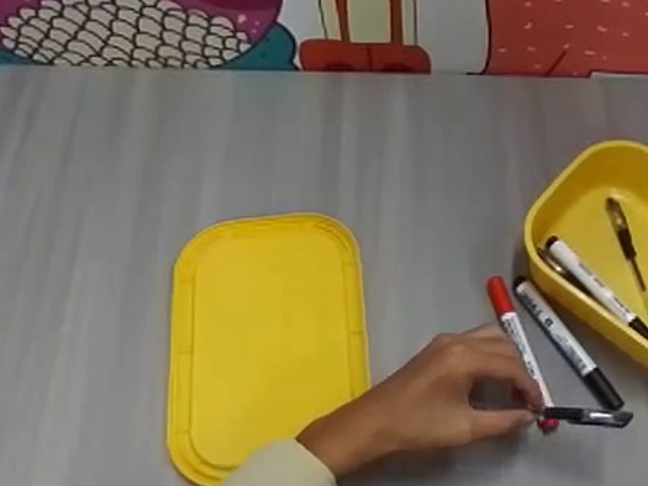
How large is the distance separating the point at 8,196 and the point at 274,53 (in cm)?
29.4

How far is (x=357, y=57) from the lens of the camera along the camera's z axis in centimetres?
80.9

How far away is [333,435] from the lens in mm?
539

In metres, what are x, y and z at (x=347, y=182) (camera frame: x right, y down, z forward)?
(0.025, -0.059, 0.759)

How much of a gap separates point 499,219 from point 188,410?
328mm

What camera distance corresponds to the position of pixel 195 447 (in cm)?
64.7

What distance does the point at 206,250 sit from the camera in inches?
29.07

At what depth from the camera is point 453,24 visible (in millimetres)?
749

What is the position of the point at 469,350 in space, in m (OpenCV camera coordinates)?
(0.104, 0.077, 0.535)

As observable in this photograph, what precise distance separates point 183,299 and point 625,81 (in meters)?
0.502

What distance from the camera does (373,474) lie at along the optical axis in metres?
0.621

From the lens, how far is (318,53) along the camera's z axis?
81.2cm

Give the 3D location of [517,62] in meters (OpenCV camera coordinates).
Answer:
(0.203, -0.189, 0.781)

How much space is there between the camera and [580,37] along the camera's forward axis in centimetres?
74.0

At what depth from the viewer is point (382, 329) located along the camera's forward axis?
67.4 cm
